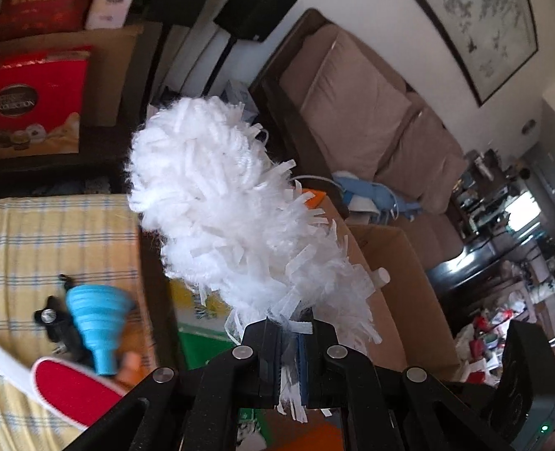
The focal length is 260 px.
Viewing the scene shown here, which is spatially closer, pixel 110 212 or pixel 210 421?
pixel 210 421

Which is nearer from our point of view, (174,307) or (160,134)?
(160,134)

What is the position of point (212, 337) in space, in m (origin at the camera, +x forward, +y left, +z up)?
(0.206, 0.058, -0.097)

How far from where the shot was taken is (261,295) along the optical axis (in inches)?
4.72

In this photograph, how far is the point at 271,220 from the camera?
12.7cm

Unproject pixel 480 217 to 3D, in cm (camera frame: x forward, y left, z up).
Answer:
(181.9, -185.8, 10.3)

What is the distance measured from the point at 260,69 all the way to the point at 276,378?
1069 millimetres

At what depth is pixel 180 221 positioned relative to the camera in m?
0.13

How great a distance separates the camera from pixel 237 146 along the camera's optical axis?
0.13 metres

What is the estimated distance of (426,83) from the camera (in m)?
1.07

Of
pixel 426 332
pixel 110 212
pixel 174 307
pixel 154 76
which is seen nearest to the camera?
pixel 174 307

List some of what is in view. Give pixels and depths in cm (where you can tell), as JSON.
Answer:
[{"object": "sofa", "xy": [373, 115], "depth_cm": 89.2}, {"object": "white fluffy duster", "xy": [224, 203], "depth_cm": 12.6}, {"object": "yellow checked cloth", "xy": [21, 252]}, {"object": "red lint brush", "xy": [66, 389]}, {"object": "blue collapsible funnel", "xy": [98, 327], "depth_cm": 15.8}]

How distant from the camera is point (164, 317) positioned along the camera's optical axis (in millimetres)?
185

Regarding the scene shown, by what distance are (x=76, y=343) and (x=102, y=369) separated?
35 millimetres

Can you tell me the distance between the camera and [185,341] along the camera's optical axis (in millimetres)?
189

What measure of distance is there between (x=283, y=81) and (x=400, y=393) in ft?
3.31

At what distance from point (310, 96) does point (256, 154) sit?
2.576 feet

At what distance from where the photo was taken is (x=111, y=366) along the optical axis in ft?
0.53
